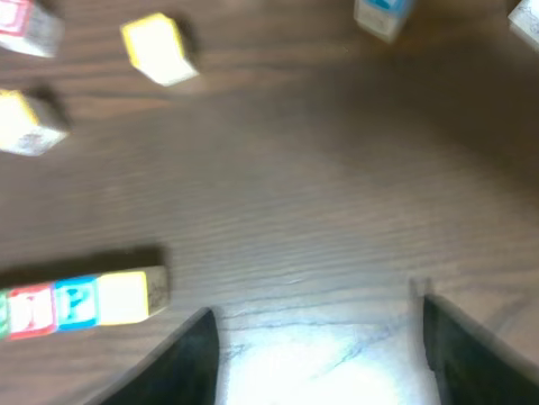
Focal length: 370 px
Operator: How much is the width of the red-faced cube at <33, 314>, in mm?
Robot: 29 millimetres
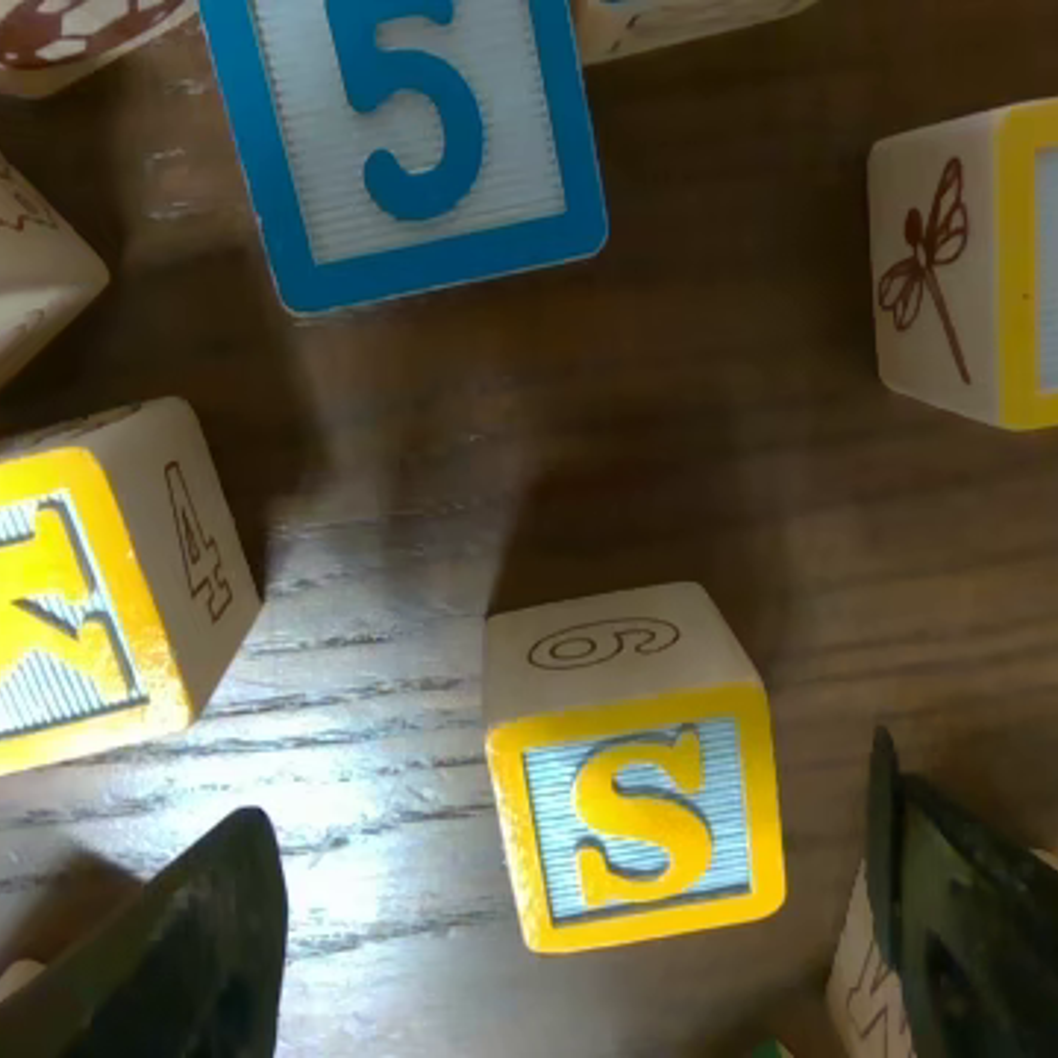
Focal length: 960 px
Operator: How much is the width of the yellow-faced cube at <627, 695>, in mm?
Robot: 30 millimetres
